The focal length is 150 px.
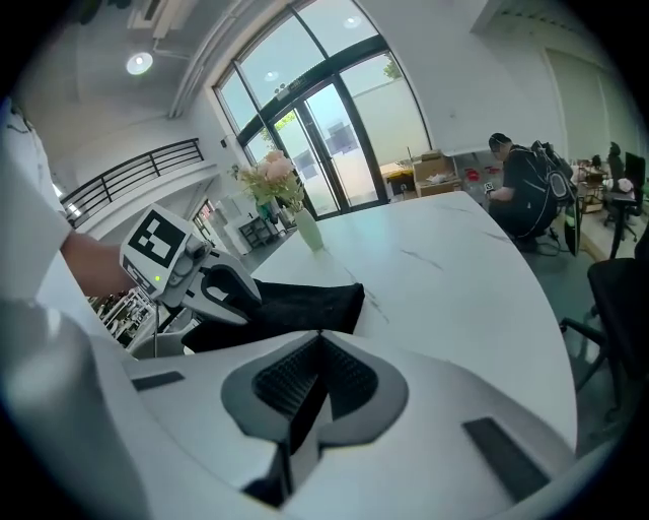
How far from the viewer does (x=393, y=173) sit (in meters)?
2.045

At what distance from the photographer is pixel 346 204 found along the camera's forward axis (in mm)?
3007

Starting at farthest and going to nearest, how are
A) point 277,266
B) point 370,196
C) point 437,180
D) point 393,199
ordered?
point 370,196 → point 393,199 → point 437,180 → point 277,266

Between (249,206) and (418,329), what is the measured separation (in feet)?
14.177

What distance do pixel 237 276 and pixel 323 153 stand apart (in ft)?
10.004

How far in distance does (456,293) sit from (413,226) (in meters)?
0.219

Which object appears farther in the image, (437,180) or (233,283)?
(437,180)

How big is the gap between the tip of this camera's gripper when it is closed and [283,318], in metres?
0.110

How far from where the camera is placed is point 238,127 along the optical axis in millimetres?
2770

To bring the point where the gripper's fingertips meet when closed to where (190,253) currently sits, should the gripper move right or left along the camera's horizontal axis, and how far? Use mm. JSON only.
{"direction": "left", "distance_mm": 159}

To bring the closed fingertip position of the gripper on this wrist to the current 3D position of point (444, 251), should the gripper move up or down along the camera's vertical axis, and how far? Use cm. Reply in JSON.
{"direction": "up", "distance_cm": 5.9}

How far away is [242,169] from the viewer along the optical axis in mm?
351

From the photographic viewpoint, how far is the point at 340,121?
211.9cm

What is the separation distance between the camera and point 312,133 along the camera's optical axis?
2.400m

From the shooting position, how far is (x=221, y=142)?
110.74 inches

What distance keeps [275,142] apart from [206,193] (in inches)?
128.72

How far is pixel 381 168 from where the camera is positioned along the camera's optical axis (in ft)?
7.657

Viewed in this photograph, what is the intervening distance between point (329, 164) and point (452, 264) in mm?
3002

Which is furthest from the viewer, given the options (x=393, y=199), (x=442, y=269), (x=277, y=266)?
(x=393, y=199)

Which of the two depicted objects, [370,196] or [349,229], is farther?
[370,196]

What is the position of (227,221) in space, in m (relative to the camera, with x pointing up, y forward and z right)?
(0.961, 4.031, -2.765)

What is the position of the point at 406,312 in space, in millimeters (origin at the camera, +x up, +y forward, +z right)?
(-78, 186, 115)

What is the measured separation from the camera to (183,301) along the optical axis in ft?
0.482

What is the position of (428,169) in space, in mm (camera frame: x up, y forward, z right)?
(1073, 1543, 1335)

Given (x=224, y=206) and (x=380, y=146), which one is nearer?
(x=380, y=146)

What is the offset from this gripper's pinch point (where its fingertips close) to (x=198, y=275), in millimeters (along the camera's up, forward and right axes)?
(25, 66, -160)

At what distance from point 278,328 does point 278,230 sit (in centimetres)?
390.5
